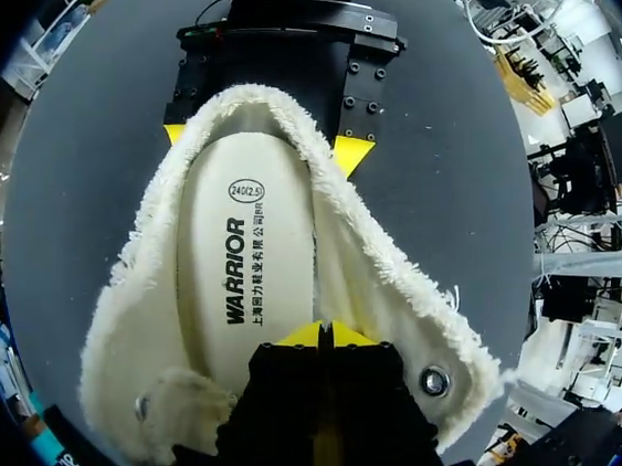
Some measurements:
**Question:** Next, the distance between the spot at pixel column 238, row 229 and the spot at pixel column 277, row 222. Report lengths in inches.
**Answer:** 0.7 in.

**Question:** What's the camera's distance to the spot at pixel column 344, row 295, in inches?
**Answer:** 3.8 in.

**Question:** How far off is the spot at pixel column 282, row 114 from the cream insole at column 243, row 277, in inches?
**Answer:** 2.9 in.

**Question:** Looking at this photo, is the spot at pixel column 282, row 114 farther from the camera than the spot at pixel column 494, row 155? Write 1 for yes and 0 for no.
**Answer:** 0

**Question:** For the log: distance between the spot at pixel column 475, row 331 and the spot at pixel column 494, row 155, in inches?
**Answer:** 6.3 in.

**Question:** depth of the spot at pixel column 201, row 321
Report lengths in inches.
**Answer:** 3.6 in.

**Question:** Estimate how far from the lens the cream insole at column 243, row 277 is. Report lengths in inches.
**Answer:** 3.9 in.

